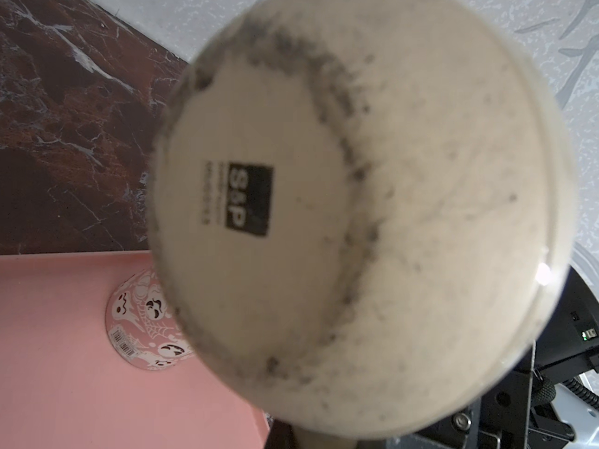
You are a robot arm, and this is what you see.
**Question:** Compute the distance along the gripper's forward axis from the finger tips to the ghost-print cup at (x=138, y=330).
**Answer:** 5.1 in

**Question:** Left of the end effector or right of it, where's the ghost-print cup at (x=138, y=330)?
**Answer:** Left

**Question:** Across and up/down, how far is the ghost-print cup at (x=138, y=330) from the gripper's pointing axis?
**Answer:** 6.1 in to the left, 3.0 in down

